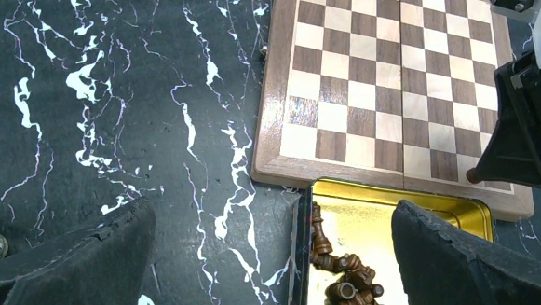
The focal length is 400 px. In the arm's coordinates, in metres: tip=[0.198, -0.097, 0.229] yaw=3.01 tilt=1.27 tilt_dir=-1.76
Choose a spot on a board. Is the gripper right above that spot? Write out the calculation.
Board: at (391, 43)
Spot straight below the gripper: (225, 272)
Error right in the image: about 0.166 m
Error up in the image: about 0.245 m
Image right, in the arm's axes = (cos(yaw), sin(yaw)) = (cos(3.01), sin(3.01)) = (-0.991, 0.131)
Image up, in the arm's axes = (-sin(yaw), cos(yaw)) = (-0.131, -0.991)
Move = error right * image right + error up * image up = 0.166 * (-0.991, 0.131) + 0.245 * (-0.131, -0.991) = (-0.197, -0.221) m
Goal = tip + move = (0.198, -0.097) + (-0.197, -0.221) = (0.001, -0.318) m
Length of the move = sqrt((-0.197)^2 + (-0.221)^2) = 0.296 m
Lined up (within 0.02 m)? 0.296 >= 0.02, so no
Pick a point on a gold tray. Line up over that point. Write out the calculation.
Gold tray: at (358, 206)
Spot straight below the gripper: (225, 272)
Error right in the image: about 0.124 m
Error up in the image: about 0.064 m
Image right, in the arm's axes = (cos(yaw), sin(yaw)) = (cos(3.01), sin(3.01)) = (-0.991, 0.131)
Image up, in the arm's axes = (-sin(yaw), cos(yaw)) = (-0.131, -0.991)
Move = error right * image right + error up * image up = 0.124 * (-0.991, 0.131) + 0.064 * (-0.131, -0.991) = (-0.131, -0.047) m
Goal = tip + move = (0.198, -0.097) + (-0.131, -0.047) = (0.067, -0.144) m
Length of the move = sqrt((-0.131)^2 + (-0.047)^2) = 0.139 m
Lined up before the move (within 0.02 m)? 0.139 >= 0.02, so no
